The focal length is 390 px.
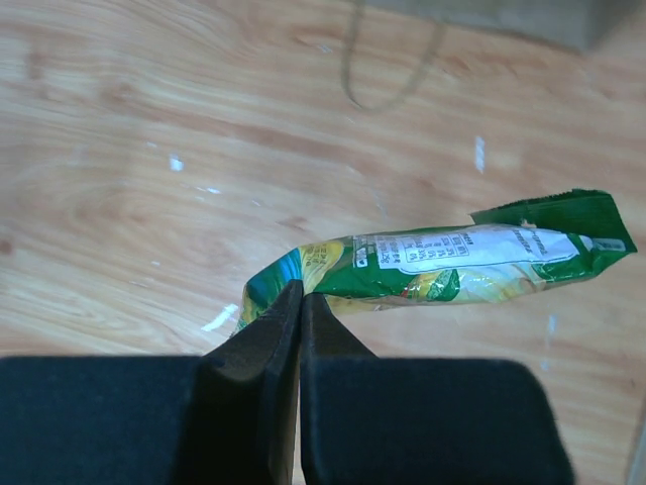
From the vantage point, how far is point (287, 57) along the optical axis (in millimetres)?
333

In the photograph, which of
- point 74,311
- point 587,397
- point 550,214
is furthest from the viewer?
point 74,311

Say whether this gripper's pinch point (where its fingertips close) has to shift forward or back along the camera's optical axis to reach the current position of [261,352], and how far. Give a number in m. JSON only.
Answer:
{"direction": "back", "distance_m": 0.068}

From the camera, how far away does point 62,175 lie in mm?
347

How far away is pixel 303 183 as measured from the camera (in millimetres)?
325

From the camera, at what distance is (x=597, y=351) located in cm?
29.5

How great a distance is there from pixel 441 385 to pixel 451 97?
0.327 meters

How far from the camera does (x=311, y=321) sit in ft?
0.331

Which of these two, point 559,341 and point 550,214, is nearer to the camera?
point 550,214

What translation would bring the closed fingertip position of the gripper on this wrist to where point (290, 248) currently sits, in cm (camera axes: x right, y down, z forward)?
(-1.8, -1.3, 17.4)

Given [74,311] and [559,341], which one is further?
[74,311]

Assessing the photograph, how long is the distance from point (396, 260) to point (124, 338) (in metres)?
0.291

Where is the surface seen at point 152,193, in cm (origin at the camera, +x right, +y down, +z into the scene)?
(-14.4, -4.0, 33.7)

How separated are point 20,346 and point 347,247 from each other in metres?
0.352

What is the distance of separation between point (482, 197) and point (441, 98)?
0.087 m

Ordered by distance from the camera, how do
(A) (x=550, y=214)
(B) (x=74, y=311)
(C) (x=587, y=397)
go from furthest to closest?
(B) (x=74, y=311)
(C) (x=587, y=397)
(A) (x=550, y=214)

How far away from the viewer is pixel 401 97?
1.054 feet

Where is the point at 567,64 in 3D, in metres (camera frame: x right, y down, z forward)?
(0.198, -0.140, 0.310)

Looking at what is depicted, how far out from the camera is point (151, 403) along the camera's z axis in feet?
0.101

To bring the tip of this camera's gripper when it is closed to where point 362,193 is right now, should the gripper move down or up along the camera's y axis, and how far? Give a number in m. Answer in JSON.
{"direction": "up", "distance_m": 0.057}

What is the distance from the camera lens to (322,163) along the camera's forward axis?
0.325 m

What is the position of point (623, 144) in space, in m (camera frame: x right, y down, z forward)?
(0.236, -0.074, 0.302)

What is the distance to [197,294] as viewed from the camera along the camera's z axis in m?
0.328

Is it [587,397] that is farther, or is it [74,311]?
[74,311]

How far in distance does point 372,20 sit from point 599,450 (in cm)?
38.0

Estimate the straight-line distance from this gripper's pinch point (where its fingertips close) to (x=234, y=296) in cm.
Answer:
18.9

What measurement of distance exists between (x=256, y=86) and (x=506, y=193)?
224mm
